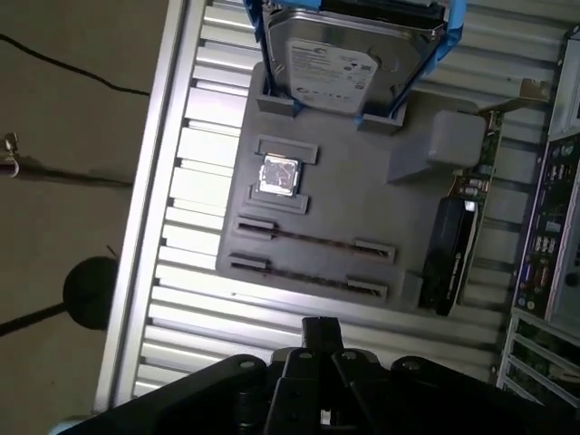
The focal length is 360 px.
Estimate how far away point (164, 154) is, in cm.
34.8
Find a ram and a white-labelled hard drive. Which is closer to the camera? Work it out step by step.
Ram: at (313, 241), depth ≈ 33.7 cm
White-labelled hard drive: at (350, 62), depth ≈ 23.1 cm
Compare the depths: 23.1 < 33.7
Answer: white-labelled hard drive
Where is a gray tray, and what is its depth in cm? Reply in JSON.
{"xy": [363, 195], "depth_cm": 33.6}
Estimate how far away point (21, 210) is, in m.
1.183
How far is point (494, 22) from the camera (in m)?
0.337
